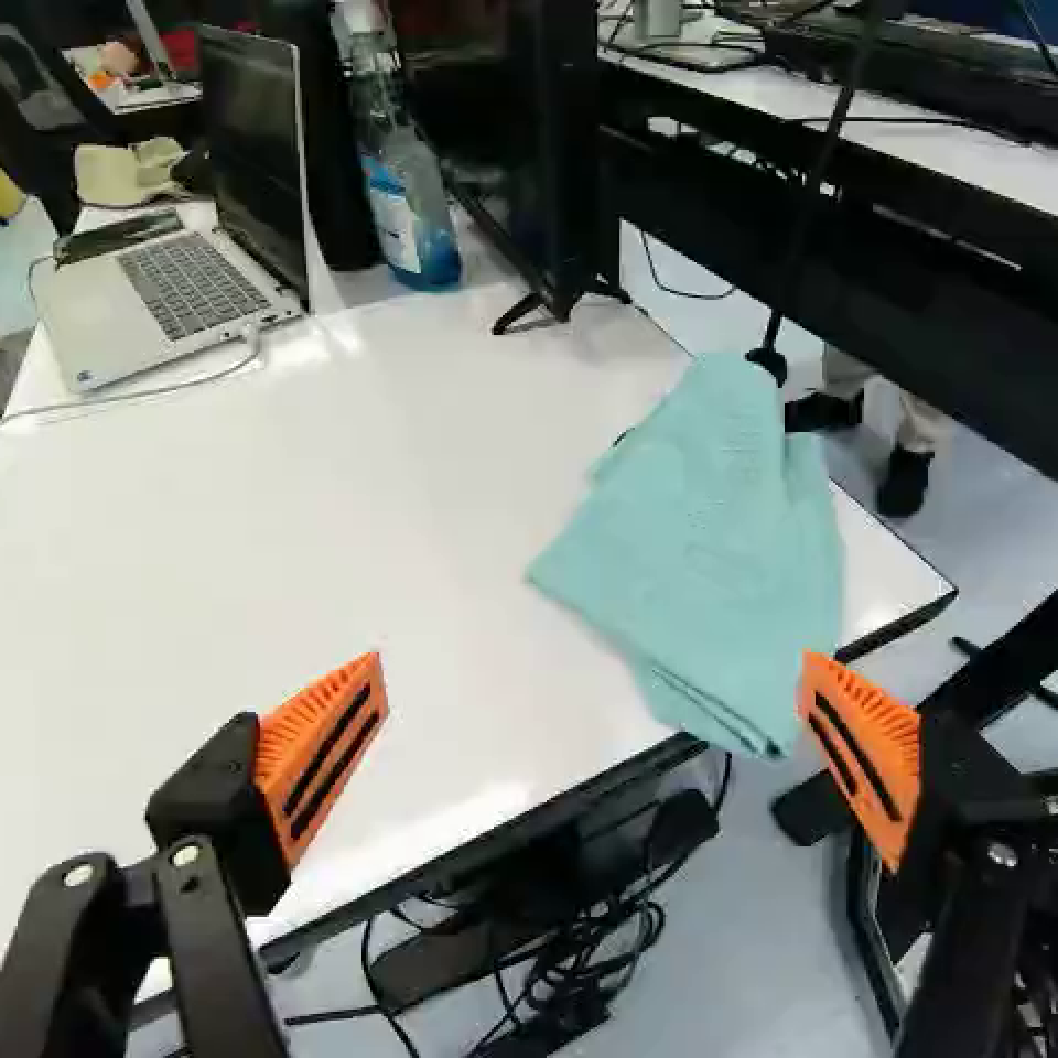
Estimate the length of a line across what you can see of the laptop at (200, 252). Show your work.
True size ~ 29.7 cm
Edge pixels: (125, 375), (298, 93)
Size in pixels = sqrt((298 - 125)**2 + (375 - 93)**2) = 331 px
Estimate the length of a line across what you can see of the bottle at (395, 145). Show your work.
True size ~ 5.9 cm
Edge pixels: (361, 154), (419, 140)
Size in pixels = sqrt((419 - 361)**2 + (154 - 140)**2) = 60 px
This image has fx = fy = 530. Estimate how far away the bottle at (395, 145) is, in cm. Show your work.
Depth = focal length * true size / size in pixels = 530 * 5.9 / 60 = 52.1 cm
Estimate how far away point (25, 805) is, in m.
0.248
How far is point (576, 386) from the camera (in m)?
0.473
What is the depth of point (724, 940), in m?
0.842
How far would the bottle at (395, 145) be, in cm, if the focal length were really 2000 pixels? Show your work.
Depth = focal length * true size / size in pixels = 2000 * 5.9 / 60 = 196.7 cm
